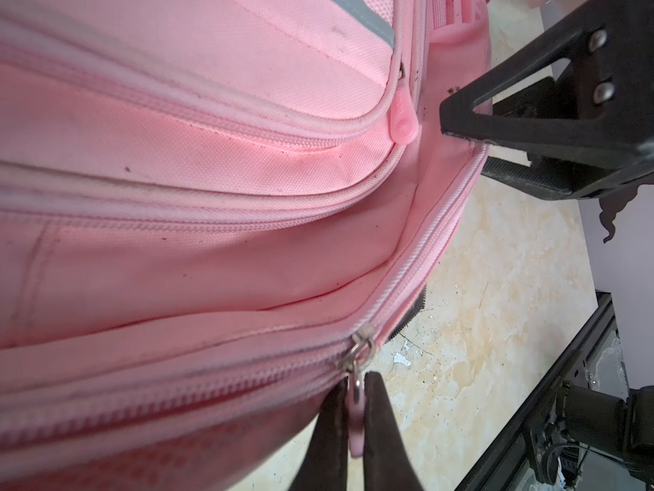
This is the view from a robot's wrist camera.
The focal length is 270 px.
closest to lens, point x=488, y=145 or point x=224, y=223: Point x=224, y=223
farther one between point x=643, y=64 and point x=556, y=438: Point x=556, y=438
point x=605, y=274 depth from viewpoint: 0.513 metres
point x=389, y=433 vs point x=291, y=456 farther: Point x=291, y=456
